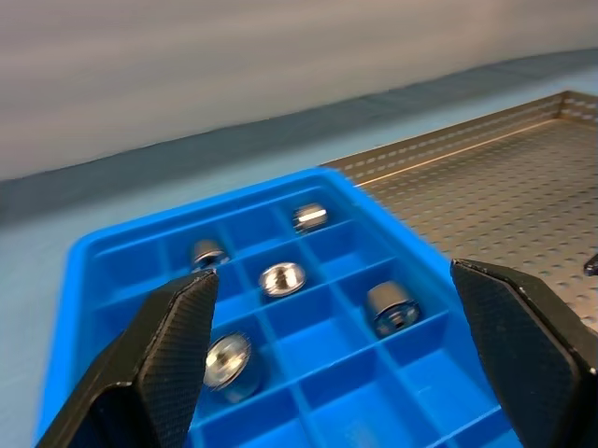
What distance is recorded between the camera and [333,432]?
200 millimetres

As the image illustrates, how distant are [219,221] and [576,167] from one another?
1.380 feet

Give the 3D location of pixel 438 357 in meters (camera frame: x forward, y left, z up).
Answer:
(0.230, -0.086, -0.082)

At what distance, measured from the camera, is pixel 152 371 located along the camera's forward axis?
0.065m

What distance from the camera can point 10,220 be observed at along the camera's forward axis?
419 mm

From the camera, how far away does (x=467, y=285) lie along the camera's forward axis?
0.096 metres

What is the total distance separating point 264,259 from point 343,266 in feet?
0.217

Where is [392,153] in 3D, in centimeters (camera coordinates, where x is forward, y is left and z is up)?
(44.3, -11.0, 8.9)

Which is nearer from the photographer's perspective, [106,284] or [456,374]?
[456,374]

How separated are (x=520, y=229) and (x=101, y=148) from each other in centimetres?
53.9

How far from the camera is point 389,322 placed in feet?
0.756

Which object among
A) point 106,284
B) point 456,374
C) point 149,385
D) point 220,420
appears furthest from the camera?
point 106,284

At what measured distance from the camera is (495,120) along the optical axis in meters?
0.486

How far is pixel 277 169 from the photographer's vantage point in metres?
0.473

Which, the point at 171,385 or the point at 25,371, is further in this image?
the point at 25,371

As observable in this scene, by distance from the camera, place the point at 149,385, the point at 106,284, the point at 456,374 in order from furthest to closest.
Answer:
the point at 106,284 → the point at 456,374 → the point at 149,385

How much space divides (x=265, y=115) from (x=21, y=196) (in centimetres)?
35.8

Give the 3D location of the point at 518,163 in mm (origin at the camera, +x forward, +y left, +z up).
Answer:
(450, -266, 79)

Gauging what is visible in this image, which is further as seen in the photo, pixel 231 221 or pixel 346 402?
pixel 231 221

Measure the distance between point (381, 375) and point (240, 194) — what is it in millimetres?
184

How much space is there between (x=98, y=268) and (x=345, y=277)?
0.188 metres

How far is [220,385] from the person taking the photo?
0.202m

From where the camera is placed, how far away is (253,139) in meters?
0.545
